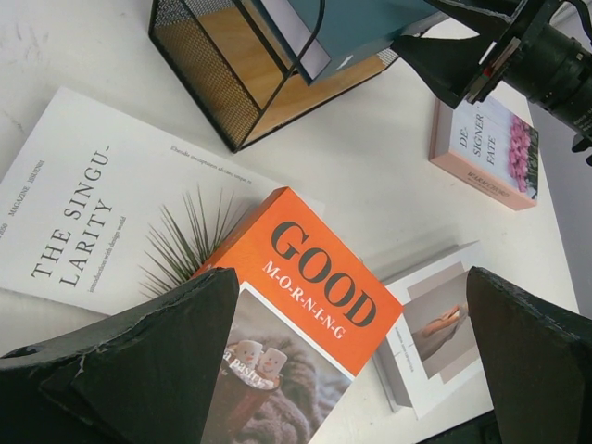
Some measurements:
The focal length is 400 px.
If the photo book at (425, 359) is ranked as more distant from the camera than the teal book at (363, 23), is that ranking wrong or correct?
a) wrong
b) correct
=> b) correct
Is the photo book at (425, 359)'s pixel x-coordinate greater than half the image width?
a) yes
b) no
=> a) yes
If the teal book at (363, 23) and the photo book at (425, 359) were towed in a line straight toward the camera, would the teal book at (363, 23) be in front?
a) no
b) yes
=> b) yes
